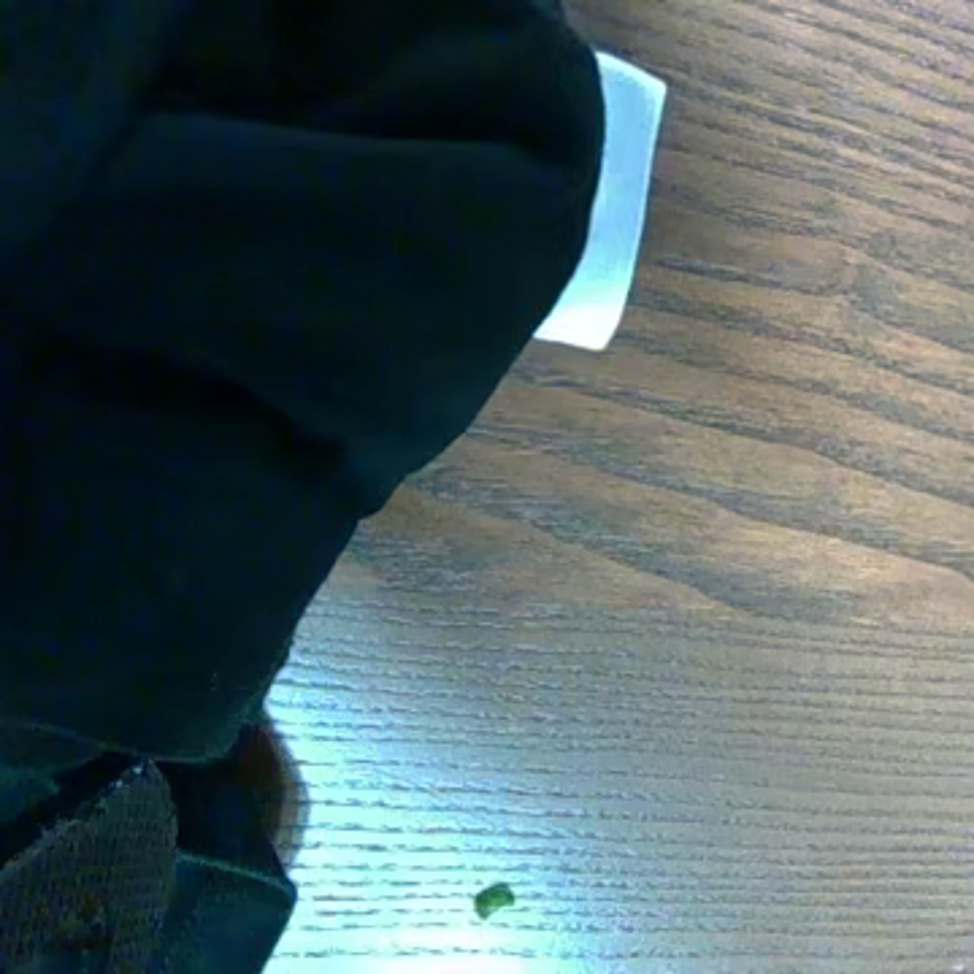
Q: How far ahead of your fingertips is the garment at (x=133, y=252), counting only the way the gripper faces?
[A] 18.1 cm
[B] 35.0 cm
[C] 4.8 cm
[D] 9.4 cm
A: C
Q: The garment right of the gripper?
[A] No
[B] Yes
A: A
Q: need the TCP aimed at the garment, camera frame up or down?
[A] down
[B] up
A: B
